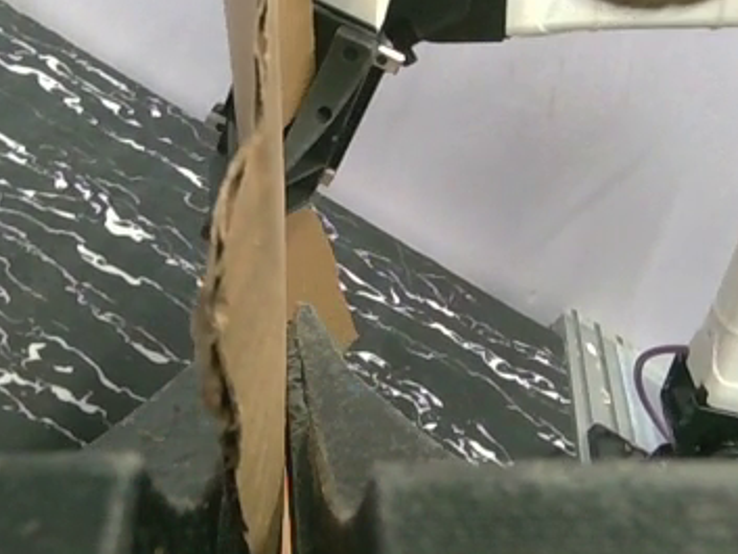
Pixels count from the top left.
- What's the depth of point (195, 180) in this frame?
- The depth at point (195, 180) is 72.4 centimeters.
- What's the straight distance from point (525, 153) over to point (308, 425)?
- A straight line from point (525, 153) to point (308, 425) would be 78.6 centimeters long.
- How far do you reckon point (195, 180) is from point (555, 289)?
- Point (195, 180) and point (555, 289) sit about 41.5 centimeters from each other.
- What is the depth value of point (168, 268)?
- In this image, the depth of point (168, 268) is roughly 60.8 centimeters.
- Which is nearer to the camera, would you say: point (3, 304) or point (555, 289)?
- Between point (555, 289) and point (3, 304), the nearer to the camera turns out to be point (3, 304).
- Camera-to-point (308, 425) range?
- Measured from the camera, point (308, 425) is 8.9 centimeters away.
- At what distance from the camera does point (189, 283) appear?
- From where the picture was taken, point (189, 283) is about 60.9 centimeters away.
